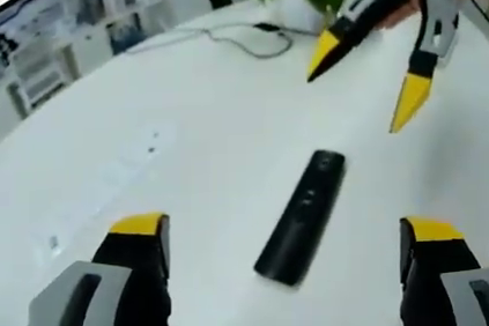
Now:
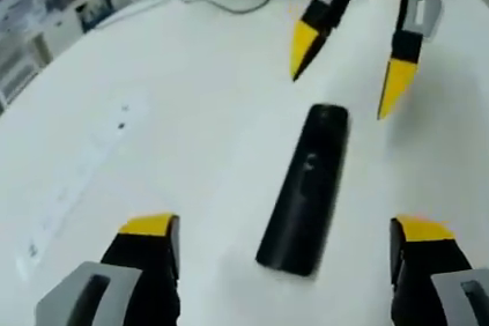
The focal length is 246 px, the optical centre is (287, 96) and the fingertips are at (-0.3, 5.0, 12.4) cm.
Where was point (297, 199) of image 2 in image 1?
[294, 226]
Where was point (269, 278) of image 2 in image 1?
[264, 286]
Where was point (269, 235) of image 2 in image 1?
[268, 250]
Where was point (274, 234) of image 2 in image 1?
[272, 249]
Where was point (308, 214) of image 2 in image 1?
[301, 237]
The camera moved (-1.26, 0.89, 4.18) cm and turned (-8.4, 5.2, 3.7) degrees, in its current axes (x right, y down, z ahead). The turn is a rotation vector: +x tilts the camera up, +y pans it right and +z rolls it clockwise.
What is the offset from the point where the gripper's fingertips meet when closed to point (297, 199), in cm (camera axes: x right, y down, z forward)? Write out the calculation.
Match in image 1: (294, 226)
Lens distortion: large, but it mostly cancels out here
With the camera's turn undone = (294, 226) rotated by (8.4, -5.2, -3.7) degrees = (279, 183)
Disparity in x = 279 - 297 = -18 px
Pixels from centre = 279 - 287 = -8 px
Depth = (focal length * move right - pixels from centre * move ahead) / disparity = (246 * (-1.26) - (-8) * 4.18) / (-18) = (-309.96 - (-33.44)) / (-18) = -276.52 / (-18) = 15.4 cm
Right of the camera ≈ 0.7 cm
Down from the camera ≈ 6.9 cm
Offset = (right, down, depth) - fingertips = (0.7, 6.9, 15.4) - (-0.3, 5.0, 12.4) = (1.0, 1.9, 3.0) cm
Between the fingers? no
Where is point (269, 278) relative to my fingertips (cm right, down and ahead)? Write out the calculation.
Match in image 1: (264, 286)
Lens distortion: too large to triangulate
Depth by eye ≈ 12.9 cm
Right of the camera ≈ -1.2 cm
Down from the camera ≈ 12.0 cm
Offset = (right, down, depth) - fingertips = (-1.2, 12.0, 12.9) - (-0.3, 5.0, 12.4) = (-0.9, 7.0, 0.5) cm
Between the fingers? no
